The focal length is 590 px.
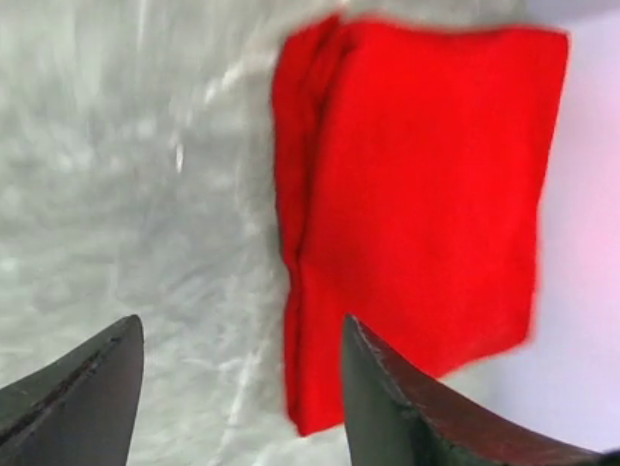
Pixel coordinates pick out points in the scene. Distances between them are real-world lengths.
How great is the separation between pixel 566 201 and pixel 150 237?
313 millimetres

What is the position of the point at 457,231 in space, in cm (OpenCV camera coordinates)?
(8.7, -0.1, 35.9)

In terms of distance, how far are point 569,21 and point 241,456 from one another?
354 mm

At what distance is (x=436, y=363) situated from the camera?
1.217 feet

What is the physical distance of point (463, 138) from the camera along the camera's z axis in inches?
13.31

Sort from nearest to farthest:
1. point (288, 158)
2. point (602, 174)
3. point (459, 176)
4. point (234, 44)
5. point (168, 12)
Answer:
point (168, 12), point (234, 44), point (288, 158), point (459, 176), point (602, 174)

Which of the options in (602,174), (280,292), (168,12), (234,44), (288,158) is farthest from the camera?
(602,174)

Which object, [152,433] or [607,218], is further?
[607,218]

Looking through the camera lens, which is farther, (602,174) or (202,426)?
(602,174)

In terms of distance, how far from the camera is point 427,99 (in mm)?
310

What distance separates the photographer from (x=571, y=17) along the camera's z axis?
0.417m

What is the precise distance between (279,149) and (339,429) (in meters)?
0.177

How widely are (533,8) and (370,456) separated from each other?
1.350 feet

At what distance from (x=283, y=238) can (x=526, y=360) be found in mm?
277

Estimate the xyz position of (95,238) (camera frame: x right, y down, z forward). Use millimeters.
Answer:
(-88, 2, 234)

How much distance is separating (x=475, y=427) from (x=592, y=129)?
1.268 ft

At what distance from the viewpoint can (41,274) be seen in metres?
0.222

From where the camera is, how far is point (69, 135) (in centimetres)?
22.1

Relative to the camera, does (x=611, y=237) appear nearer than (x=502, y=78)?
No

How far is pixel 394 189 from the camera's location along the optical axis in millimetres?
311

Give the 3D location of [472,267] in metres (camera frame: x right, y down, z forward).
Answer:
(0.101, 0.022, 0.378)

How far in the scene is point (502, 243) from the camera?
397 mm

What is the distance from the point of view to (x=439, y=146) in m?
0.326
